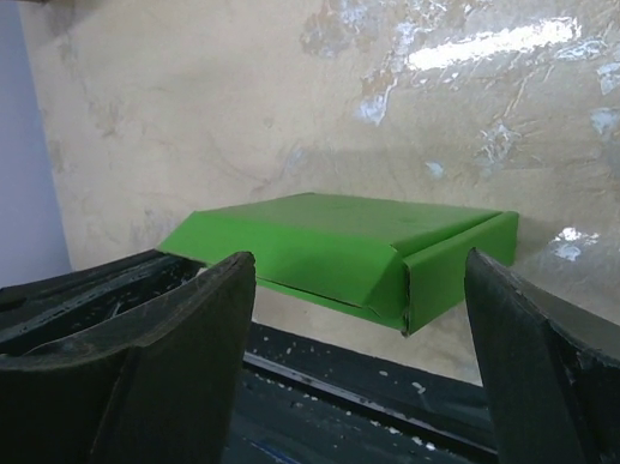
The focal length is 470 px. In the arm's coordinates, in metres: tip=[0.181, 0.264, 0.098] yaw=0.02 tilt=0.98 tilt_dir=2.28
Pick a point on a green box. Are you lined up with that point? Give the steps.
Green box: at (380, 261)
Spot straight below the gripper: (357, 263)
Gap right in the picture ≈ 0.010 m
Gap up in the picture ≈ 0.003 m
Picture right, in the arm's axes = (cos(yaw), sin(yaw)) = (cos(0.02), sin(0.02)) = (1.000, 0.020)
Picture up, in the arm's axes = (-sin(yaw), cos(yaw)) = (-0.020, 1.000)
Move = gap right · picture right + gap up · picture up = 0.010 · (1.000, 0.020) + 0.003 · (-0.020, 1.000) = (0.010, 0.003) m
Target = tip + move = (0.181, 0.264) + (0.010, 0.003) = (0.191, 0.267) m
Length of the move = √(0.010² + 0.003²) = 0.010 m
Lined up (within 0.02 m)? 0.010 < 0.02, so yes
